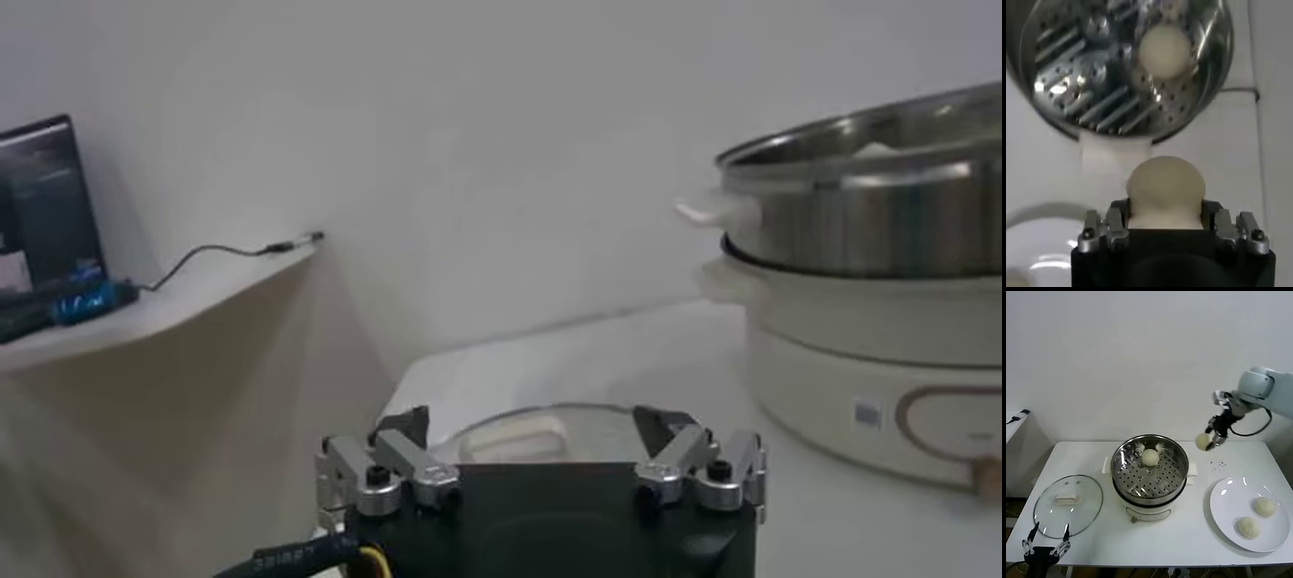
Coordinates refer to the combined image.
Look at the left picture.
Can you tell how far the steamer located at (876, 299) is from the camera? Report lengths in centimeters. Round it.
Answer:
~31 cm
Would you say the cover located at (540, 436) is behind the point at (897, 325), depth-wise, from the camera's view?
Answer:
yes
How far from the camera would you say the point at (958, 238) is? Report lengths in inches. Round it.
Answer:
~11 in
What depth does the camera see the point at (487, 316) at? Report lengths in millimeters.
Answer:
~790 mm
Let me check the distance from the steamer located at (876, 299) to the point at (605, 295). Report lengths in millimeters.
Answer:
~464 mm
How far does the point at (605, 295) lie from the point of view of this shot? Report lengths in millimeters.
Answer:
~767 mm
